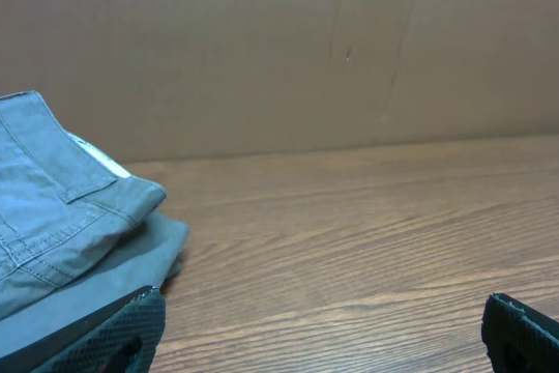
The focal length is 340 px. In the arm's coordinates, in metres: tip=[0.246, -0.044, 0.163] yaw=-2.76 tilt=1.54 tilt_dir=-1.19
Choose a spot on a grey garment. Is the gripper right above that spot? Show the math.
Grey garment: pixel (135, 265)
Going straight down, the gripper lands: below the picture
Offset right in the picture ≈ -0.155 m
Offset up in the picture ≈ 0.153 m
Picture right, in the arm's axes = (cos(yaw), sin(yaw)) = (cos(-2.76), sin(-2.76)) = (-0.928, -0.372)
Picture up, in the arm's axes = (-sin(yaw), cos(yaw)) = (0.372, -0.928)
Move = offset right * picture right + offset up * picture up = -0.155 * (-0.928, -0.372) + 0.153 * (0.372, -0.928) = (0.201, -0.084) m
Target = tip + move = (0.246, -0.044) + (0.201, -0.084) = (0.447, -0.128) m
Length of the move = sqrt(0.201^2 + (-0.084)^2) = 0.218 m
Lined up (within 0.02 m)? 0.218 >= 0.02, so no
